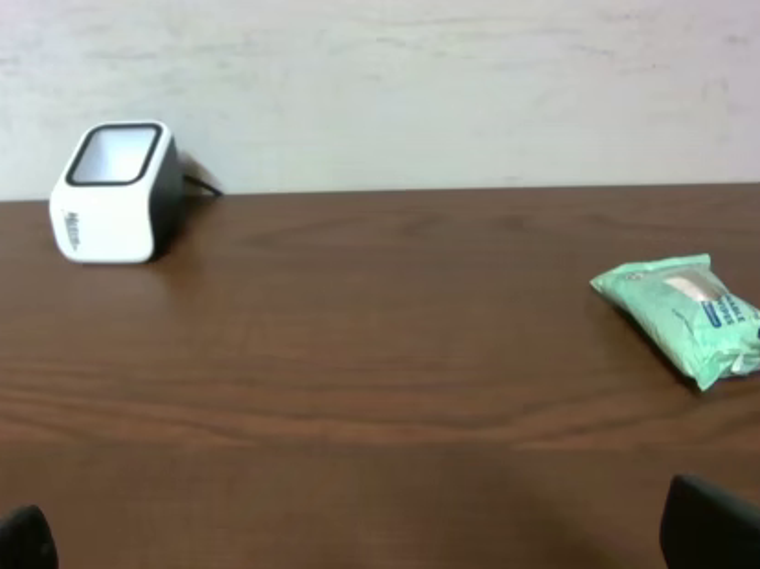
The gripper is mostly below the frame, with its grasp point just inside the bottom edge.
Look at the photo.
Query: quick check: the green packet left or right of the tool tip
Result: right
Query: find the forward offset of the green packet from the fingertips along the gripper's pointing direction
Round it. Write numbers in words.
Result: twenty-five centimetres
